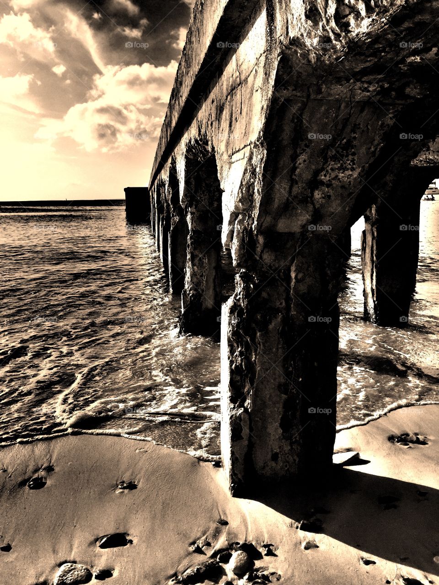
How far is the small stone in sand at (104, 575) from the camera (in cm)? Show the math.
Endpoints: (94, 575), (113, 574)
Real size ≈ 8.6 cm
Size in pixels = sqrt((113 - 94)^2 + (575 - 574)^2) = 19 px
Focal length ≈ 410 px
Depth = focal length * real size / size in pixels = 410 * 8.6 / 19 = 185.6 cm
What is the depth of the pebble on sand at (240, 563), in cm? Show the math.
Endpoints: (246, 552), (234, 574)
Real size ≈ 11.7 cm
Size in pixels = sqrt((246 - 234)^2 + (574 - 552)^2) = 25 px
Depth = focal length * real size / size in pixels = 410 * 11.7 / 25 = 191.9 cm
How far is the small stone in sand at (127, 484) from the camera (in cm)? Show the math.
Endpoints: (116, 485), (137, 485)
Real size ≈ 12.9 cm
Size in pixels = 137 - 116 = 21 px
Depth = focal length * real size / size in pixels = 410 * 12.9 / 21 = 251.9 cm
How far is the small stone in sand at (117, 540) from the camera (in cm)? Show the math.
Endpoints: (97, 544), (132, 540)
Real size ≈ 18.2 cm
Size in pixels = sqrt((132 - 97)^2 + (544 - 540)^2) = 35 px
Depth = focal length * real size / size in pixels = 410 * 18.2 / 35 = 213.2 cm
